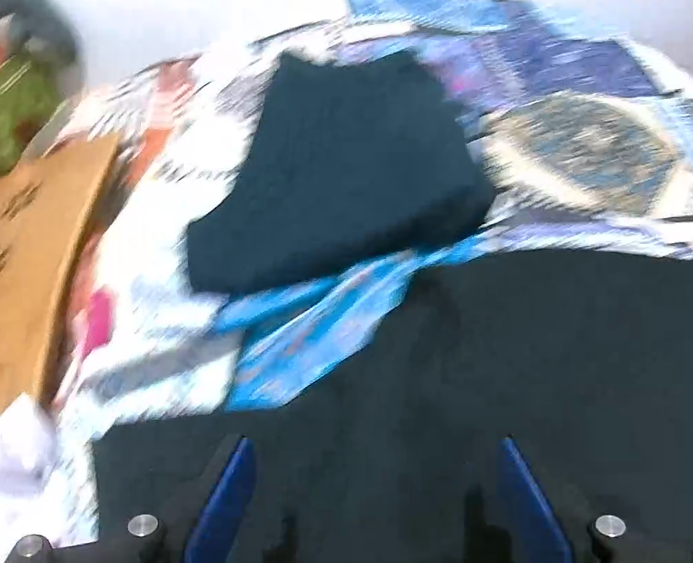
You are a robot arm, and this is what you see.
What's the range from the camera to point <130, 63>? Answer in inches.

47.7 in.

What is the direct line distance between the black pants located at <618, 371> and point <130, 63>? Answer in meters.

1.603 m.

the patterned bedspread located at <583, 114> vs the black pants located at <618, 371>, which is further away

The patterned bedspread.

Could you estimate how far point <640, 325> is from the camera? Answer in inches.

6.5 in.

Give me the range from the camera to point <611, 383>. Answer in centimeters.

15.1 cm.

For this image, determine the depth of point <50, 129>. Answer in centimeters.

69.4 cm.

